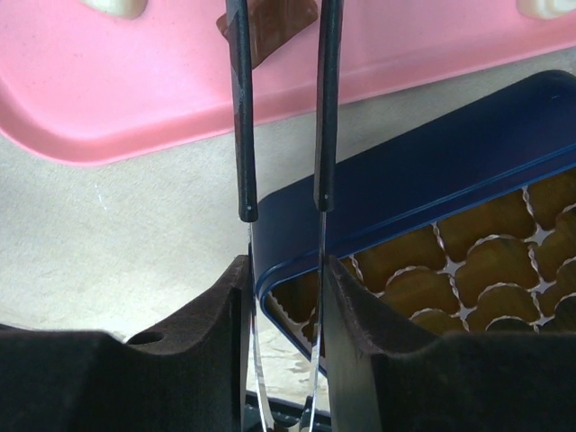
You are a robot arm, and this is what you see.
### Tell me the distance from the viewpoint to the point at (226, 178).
20.7 cm.

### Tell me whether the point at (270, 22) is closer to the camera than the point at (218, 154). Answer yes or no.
Yes.

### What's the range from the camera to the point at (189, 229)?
22.9 cm.

